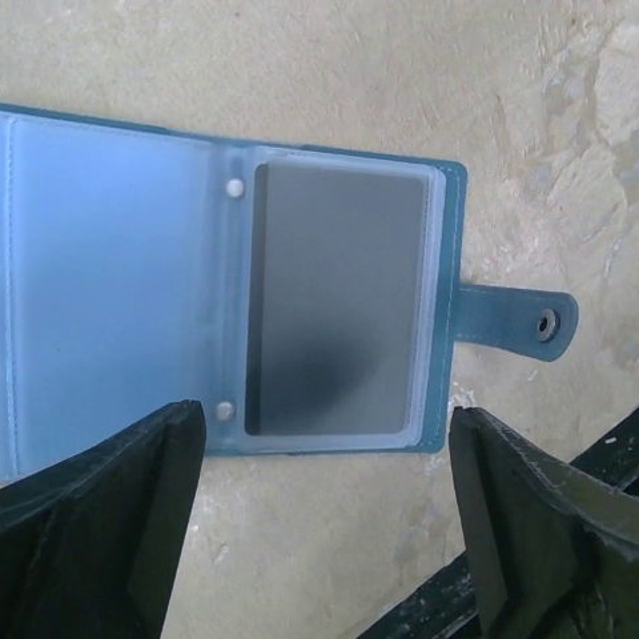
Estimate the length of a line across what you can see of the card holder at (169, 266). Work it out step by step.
Actual size: about 9.8 cm
Edges: (247, 142), (261, 453)
Size in pixels = sqrt((261 - 247)^2 + (453 - 142)^2) = 311 px
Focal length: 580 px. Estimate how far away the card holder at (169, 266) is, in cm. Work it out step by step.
Depth = focal length * actual size / size in pixels = 580 * 9.8 / 311 = 18.3 cm
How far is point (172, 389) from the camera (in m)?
0.17
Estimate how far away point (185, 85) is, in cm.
17.6
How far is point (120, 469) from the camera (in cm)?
9.6
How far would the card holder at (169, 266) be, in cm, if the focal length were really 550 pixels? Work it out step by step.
Depth = focal length * actual size / size in pixels = 550 * 9.8 / 311 = 17.3 cm
